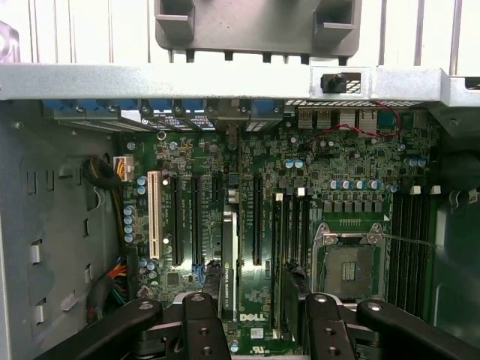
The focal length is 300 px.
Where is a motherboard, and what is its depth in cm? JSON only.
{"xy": [295, 195], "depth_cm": 29.6}
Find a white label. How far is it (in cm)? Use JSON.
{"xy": [256, 331], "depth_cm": 31.2}
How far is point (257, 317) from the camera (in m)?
0.310
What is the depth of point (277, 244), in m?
0.302
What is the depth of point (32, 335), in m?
0.176
